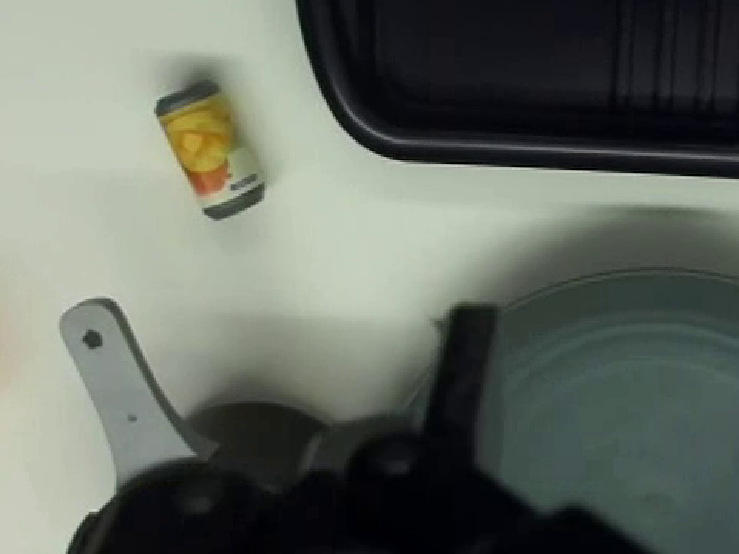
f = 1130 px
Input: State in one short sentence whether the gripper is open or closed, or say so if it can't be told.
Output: It can't be told clearly, because the dark parts at the bottom are too blurred.
Input: The spot at (394, 456) — depth in millimeters? Reply in plain English.
Output: Depth: 118 mm.
Input: i need the depth for the small can at (213, 152)
Give it in millimeters. Reply in plain English.
Output: About 476 mm.
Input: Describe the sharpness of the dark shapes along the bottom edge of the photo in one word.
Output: Blurry
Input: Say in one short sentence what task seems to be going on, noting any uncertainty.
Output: The robot seems to be handling or sorting kitchen items on a pale surface, though the exact task is unclear.
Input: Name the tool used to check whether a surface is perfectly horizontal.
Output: A spirit level
